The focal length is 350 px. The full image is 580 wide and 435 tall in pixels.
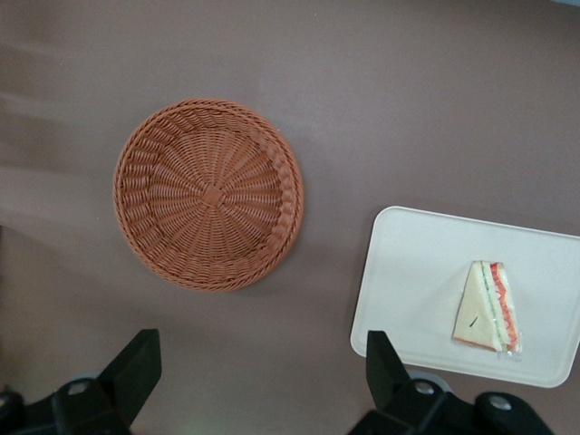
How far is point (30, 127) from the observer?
58.0cm

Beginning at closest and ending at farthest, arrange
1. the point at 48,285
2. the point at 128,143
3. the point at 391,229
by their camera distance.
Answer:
the point at 128,143, the point at 391,229, the point at 48,285

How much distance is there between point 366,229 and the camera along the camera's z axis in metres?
0.581

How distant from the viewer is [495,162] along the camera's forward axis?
556 millimetres

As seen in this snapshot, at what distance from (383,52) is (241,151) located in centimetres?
26.8

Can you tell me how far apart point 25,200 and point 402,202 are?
63.9 cm

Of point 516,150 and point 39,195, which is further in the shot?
point 39,195

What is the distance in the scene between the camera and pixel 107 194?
592 mm

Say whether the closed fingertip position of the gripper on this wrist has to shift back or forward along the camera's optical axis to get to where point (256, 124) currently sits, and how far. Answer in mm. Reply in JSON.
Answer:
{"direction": "forward", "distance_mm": 344}

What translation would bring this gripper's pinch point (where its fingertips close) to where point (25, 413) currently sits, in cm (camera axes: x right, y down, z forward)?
(-6.4, 0.2, -6.3)

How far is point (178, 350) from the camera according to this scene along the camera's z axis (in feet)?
2.064

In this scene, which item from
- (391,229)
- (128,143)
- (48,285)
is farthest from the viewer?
(48,285)

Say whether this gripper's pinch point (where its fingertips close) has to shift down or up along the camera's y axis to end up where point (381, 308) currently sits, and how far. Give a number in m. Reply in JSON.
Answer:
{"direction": "down", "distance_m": 0.095}

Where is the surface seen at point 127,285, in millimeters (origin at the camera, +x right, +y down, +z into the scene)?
(-290, 112, 615)

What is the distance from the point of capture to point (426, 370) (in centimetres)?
61.4

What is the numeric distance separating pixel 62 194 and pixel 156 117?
0.766 feet

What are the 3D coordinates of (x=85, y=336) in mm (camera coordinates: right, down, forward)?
(-375, 208, 633)

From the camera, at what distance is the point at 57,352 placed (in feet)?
2.100

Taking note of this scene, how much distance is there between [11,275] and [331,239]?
57.0cm

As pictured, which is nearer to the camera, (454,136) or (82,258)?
(454,136)

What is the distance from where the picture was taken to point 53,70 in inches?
22.24

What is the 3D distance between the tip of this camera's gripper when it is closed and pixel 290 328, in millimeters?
469

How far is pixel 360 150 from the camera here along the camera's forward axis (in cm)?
56.2

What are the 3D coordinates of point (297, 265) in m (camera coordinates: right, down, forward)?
(0.009, 0.072, 0.595)

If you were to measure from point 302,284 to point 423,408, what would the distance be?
1.669 feet

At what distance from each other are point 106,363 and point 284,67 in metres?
0.606

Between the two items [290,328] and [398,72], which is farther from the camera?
[290,328]
